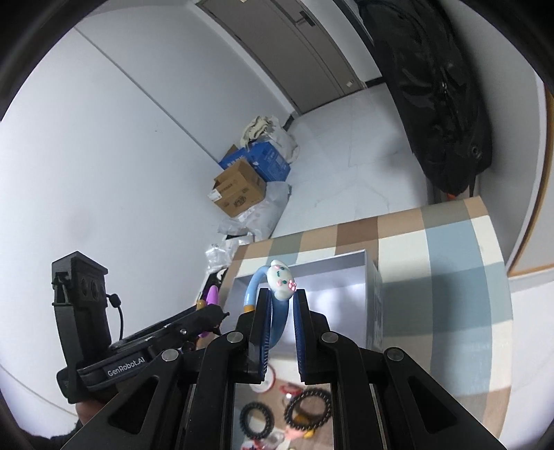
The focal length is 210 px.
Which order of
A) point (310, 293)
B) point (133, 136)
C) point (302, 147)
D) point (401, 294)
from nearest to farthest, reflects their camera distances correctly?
point (401, 294)
point (310, 293)
point (133, 136)
point (302, 147)

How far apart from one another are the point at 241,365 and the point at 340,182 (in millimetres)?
1120

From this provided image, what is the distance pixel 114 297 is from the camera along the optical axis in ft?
0.667

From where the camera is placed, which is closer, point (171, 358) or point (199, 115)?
point (171, 358)

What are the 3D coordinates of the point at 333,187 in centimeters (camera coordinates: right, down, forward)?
(26.8, -28.0, 109.0)

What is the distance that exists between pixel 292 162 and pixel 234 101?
789 mm

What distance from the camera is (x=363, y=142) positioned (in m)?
1.175

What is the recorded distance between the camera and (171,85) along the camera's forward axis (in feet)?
3.421

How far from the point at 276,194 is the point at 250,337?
1169 millimetres

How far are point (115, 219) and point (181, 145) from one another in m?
0.606

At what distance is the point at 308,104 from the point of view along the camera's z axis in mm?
2102

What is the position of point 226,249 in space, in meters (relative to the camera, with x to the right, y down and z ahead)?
(-0.313, 0.047, 1.148)

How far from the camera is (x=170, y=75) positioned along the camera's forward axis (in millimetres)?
1030

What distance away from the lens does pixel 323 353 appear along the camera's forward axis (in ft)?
0.236

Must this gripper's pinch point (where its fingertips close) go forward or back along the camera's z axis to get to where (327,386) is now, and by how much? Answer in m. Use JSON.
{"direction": "forward", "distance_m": 0.054}

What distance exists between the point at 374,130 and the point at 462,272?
133.3 cm

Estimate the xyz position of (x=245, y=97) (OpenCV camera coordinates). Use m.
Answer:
(-0.353, -1.346, 1.660)

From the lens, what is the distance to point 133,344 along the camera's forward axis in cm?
10.9

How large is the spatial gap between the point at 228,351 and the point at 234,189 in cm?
113.9

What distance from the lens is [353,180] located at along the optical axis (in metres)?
1.028

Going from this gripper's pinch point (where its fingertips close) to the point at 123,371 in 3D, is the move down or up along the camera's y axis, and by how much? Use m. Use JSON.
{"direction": "down", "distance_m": 0.051}

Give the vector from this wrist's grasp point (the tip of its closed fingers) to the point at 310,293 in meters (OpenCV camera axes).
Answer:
(0.034, 0.032, 0.140)

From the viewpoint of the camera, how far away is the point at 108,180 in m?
0.761

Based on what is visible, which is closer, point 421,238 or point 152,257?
point 421,238

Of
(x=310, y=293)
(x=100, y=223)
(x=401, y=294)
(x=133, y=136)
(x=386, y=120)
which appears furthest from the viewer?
(x=386, y=120)

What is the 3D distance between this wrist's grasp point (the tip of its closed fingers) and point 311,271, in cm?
11.0

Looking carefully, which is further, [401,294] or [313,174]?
[313,174]
